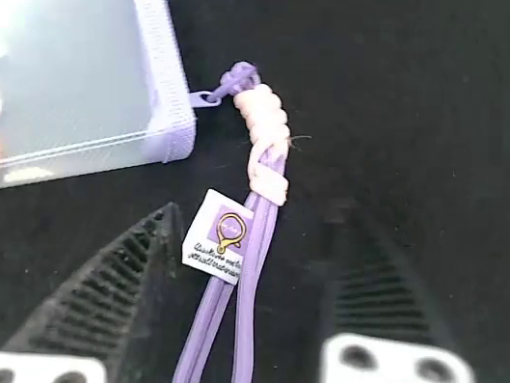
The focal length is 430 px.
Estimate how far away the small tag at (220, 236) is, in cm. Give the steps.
Actual size ≈ 2.9 cm
Edge pixels: (206, 271), (235, 202)
Size in pixels = √((235 - 206)² + (271 - 202)²) = 75 px
Distance = focal length × actual size / size in pixels = 430 × 2.9 / 75 = 16.6 cm
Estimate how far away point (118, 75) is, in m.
0.174
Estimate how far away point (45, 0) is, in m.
0.170
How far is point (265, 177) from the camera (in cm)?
17.6
